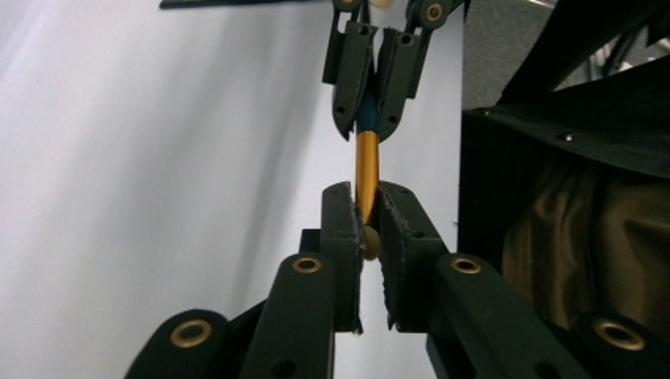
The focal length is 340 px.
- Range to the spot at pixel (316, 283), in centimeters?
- 6.5 cm.
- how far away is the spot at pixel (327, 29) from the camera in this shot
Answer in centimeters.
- Roughly 24.0 cm.
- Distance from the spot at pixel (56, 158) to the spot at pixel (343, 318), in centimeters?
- Close to 19.1 cm.
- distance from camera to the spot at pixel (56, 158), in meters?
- Close to 0.184 m.
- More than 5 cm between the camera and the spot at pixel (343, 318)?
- Yes.
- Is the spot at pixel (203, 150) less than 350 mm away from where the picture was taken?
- Yes.
